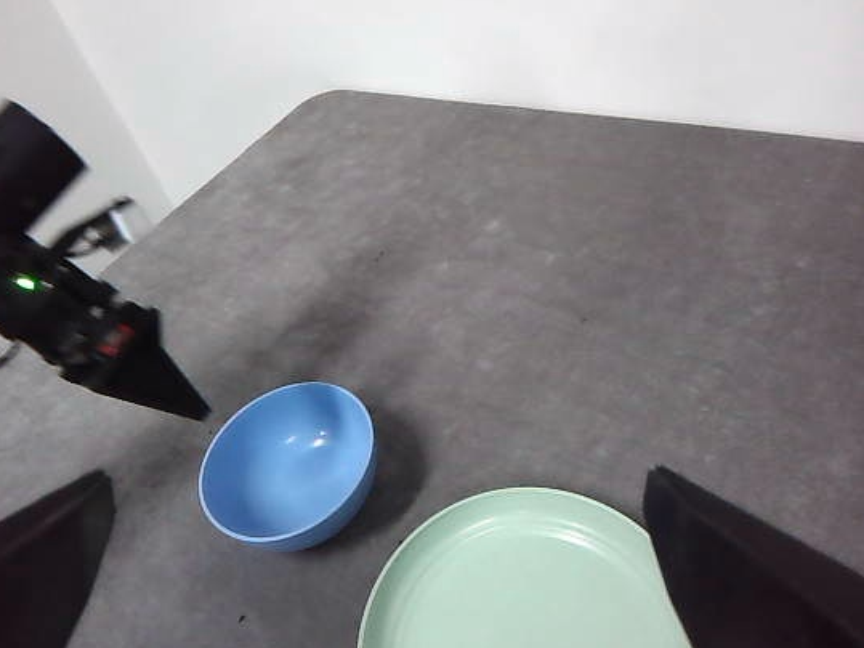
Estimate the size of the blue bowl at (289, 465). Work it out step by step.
Physical size ≈ 13.3 cm
Edge pixels: (225, 533), (358, 400)
Size in the image = sqrt((358 - 225)^2 + (533 - 400)^2) = 188 px
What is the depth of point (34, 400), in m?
0.74
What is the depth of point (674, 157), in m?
0.72
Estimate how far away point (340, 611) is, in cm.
48.6
